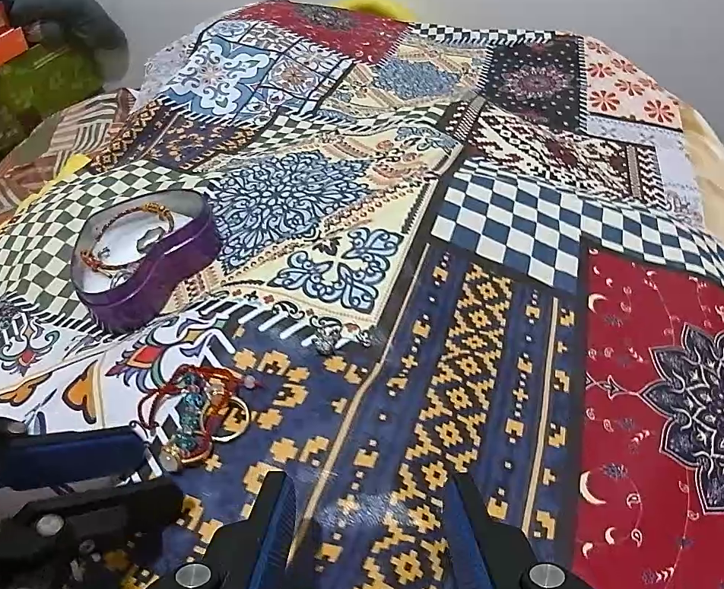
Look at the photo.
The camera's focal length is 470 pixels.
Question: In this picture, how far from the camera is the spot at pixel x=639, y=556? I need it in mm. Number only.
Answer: 121

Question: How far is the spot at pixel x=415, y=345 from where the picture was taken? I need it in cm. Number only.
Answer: 19.6

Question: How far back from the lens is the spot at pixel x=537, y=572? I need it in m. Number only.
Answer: 0.069

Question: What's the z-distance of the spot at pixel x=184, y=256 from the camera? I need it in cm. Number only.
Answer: 27.3

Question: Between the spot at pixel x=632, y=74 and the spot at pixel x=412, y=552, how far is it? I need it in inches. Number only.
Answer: 26.9

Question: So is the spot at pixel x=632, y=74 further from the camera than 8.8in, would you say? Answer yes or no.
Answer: yes

